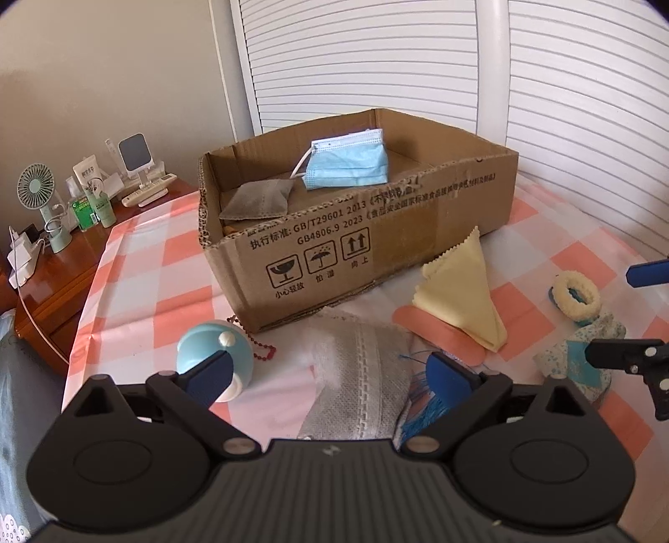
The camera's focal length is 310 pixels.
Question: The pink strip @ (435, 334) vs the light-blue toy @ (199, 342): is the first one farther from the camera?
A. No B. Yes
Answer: B

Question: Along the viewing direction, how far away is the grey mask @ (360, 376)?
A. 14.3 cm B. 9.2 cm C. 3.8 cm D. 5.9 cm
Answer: A

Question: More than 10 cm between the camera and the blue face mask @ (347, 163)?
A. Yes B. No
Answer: A

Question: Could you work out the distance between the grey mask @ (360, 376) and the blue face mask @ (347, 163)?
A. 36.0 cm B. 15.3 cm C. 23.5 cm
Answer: C

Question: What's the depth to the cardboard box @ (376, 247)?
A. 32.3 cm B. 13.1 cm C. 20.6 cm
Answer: C

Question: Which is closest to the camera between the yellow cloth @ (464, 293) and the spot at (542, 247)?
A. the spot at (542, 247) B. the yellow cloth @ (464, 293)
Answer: B

